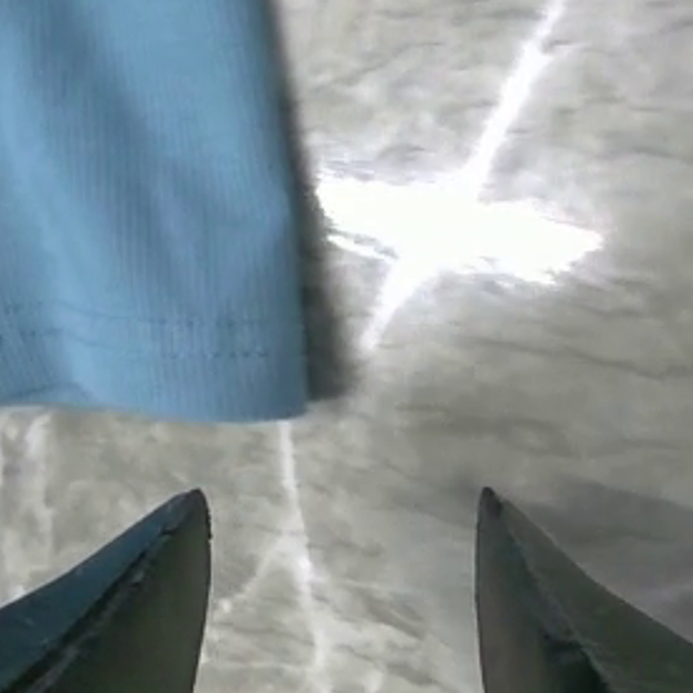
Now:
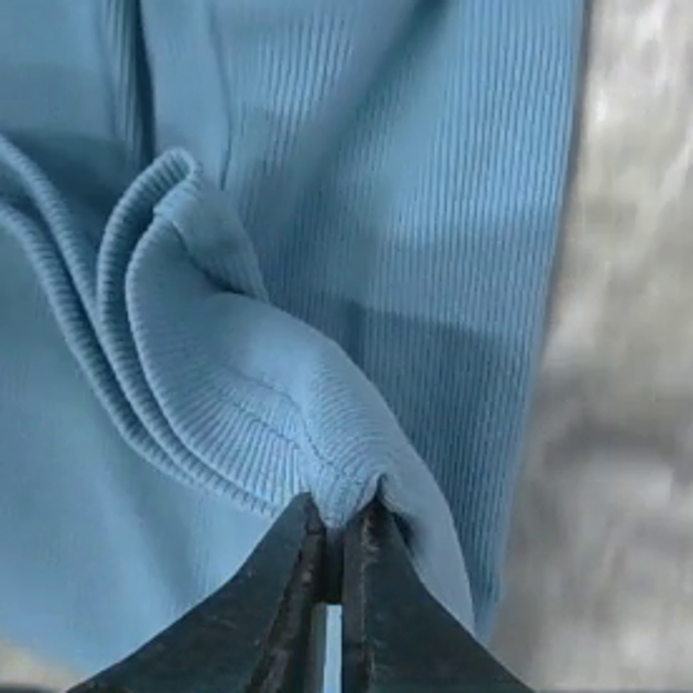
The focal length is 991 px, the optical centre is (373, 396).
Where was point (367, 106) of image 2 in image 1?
out of view
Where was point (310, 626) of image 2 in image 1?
on the gripper
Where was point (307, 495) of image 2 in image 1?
moved
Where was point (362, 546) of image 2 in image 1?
on the gripper
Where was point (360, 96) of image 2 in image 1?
out of view
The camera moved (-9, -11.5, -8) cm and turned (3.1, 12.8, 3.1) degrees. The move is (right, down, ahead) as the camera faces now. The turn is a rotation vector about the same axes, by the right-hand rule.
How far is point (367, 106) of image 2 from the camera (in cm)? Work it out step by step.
Match in image 1: out of view, so can't triangulate
Estimated depth ≈ 19.7 cm
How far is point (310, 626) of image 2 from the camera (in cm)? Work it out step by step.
Match in image 1: it moves with the camera, so can't triangulate
Estimated depth ≈ 9.4 cm
